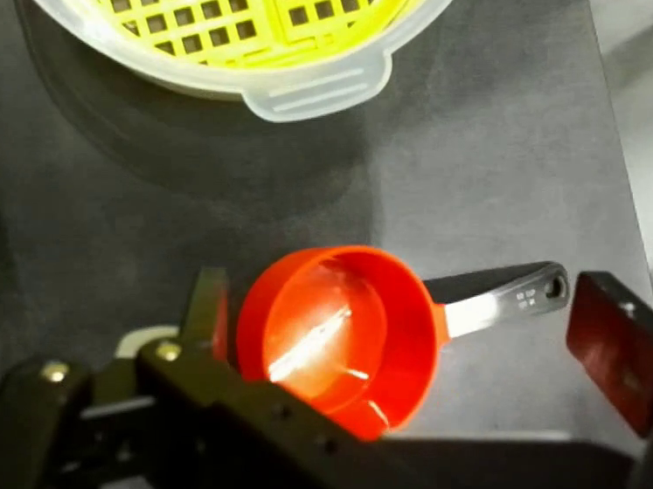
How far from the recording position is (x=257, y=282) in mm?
255

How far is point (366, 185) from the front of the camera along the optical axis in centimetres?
28.0

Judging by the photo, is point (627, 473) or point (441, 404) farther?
point (441, 404)

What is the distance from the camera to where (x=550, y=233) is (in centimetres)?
29.8

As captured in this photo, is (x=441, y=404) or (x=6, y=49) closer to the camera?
(x=6, y=49)

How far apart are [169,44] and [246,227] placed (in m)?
0.08

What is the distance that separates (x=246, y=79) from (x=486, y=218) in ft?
0.45

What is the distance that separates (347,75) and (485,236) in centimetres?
11.7

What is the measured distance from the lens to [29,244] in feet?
0.83

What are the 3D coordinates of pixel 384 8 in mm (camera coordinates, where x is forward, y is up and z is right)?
(257, 95, 23)

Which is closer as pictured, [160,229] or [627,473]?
[627,473]

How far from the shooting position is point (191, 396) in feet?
0.33

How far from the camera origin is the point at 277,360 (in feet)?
0.88

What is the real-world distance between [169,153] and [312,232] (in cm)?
6.9

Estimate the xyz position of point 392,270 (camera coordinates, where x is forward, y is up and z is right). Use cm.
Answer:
(25.0, -1.0, 2.5)

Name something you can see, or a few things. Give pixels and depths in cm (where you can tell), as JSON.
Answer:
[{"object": "red cup", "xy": [345, 331], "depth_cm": 27.6}, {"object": "clear bowl", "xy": [323, 92]}]

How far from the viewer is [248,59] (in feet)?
0.83

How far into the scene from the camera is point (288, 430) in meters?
0.09
